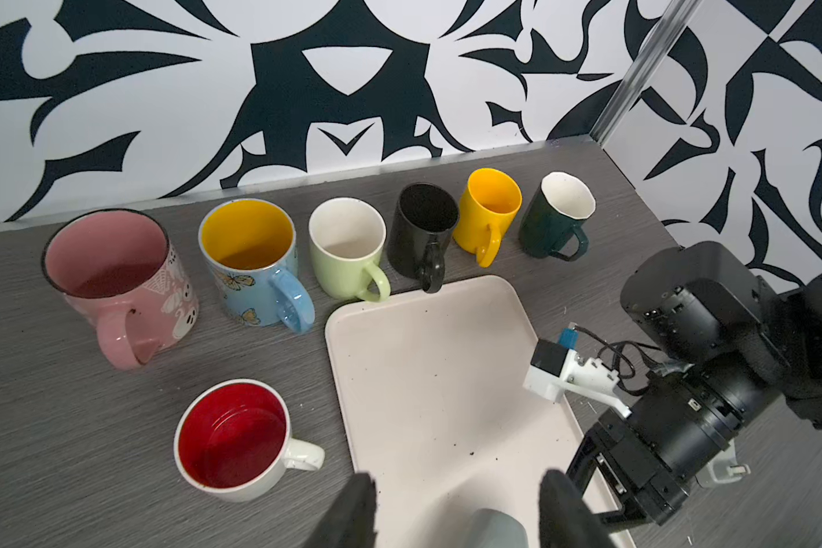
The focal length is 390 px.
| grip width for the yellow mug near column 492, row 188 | 7.3 centimeters |
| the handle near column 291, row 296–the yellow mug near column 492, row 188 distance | 32.2 centimeters |
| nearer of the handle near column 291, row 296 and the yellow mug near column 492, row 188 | the handle |
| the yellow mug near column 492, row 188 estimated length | 11.8 centimeters |
